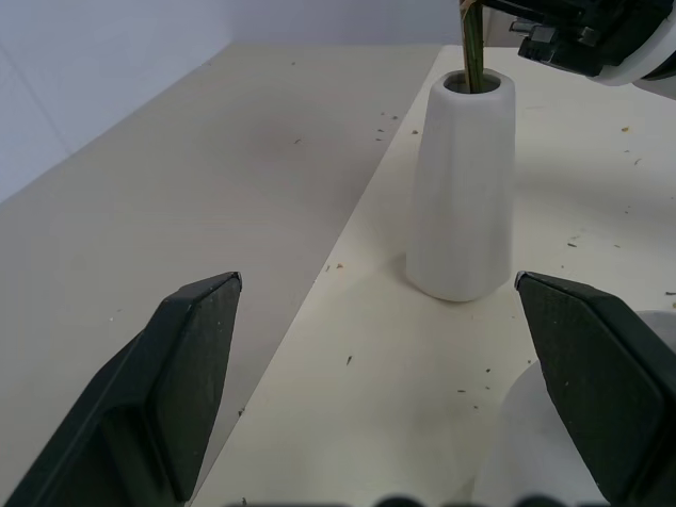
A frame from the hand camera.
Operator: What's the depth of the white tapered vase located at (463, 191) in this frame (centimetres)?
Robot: About 24.1 cm
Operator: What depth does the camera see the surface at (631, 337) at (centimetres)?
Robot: About 6.7 cm
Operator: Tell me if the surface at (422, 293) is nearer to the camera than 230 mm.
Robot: No
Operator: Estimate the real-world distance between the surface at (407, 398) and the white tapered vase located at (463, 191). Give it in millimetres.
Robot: About 128 mm
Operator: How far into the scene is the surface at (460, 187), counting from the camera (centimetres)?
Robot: About 23.9 cm
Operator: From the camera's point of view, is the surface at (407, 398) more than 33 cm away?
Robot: No
